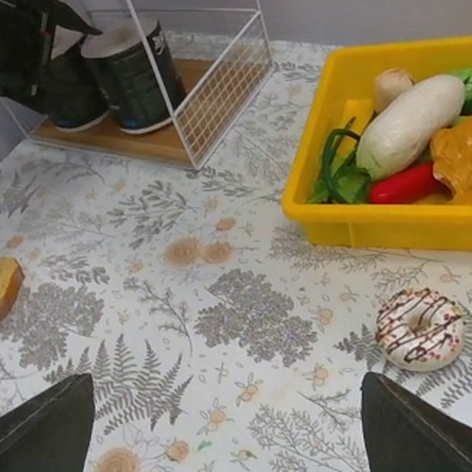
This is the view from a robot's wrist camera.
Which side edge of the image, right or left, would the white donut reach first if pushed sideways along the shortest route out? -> right
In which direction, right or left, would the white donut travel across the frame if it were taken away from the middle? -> right
